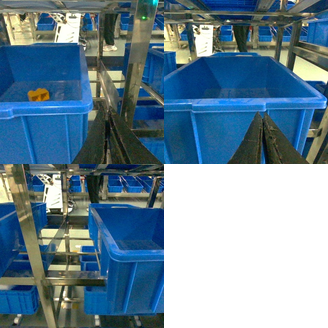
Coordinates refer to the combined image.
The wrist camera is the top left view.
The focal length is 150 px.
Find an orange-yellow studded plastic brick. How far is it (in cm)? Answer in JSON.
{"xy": [38, 94], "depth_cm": 52.2}
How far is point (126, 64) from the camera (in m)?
0.330
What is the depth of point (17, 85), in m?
0.659
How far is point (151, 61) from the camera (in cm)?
64.1
